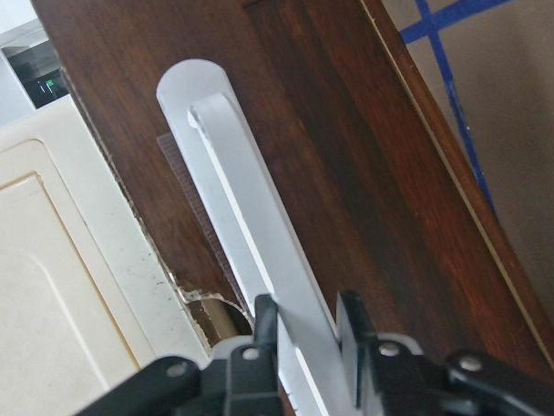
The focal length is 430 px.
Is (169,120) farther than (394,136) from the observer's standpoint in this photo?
No

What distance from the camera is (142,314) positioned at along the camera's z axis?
261 millimetres

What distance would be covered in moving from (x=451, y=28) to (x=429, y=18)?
18mm

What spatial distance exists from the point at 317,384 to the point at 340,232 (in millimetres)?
74

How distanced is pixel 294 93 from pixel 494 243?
0.543ft

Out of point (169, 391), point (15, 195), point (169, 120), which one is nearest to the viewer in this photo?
point (169, 391)

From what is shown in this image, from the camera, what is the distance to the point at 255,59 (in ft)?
0.642

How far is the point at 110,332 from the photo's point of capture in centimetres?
26.0

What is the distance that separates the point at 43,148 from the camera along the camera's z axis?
0.257 m

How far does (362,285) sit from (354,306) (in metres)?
0.068

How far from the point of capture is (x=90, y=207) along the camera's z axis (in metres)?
0.260

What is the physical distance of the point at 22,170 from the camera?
0.837 feet

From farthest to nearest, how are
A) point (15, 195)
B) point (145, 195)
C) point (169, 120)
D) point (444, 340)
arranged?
point (444, 340), point (15, 195), point (145, 195), point (169, 120)

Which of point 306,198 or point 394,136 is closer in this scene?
point 306,198

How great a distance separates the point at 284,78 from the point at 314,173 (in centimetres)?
10.3

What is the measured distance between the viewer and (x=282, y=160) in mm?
195

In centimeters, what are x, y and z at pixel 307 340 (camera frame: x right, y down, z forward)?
(1.1, 4.6, 14.8)

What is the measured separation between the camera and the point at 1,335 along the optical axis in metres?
0.253

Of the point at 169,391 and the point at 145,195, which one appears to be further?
the point at 145,195

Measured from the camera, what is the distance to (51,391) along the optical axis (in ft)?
0.838

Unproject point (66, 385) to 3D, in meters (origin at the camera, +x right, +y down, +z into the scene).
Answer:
(-0.126, 0.106, 0.256)

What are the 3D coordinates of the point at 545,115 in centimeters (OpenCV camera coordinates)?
(13.4, -4.6, 21.1)

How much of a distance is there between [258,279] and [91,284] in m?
0.145
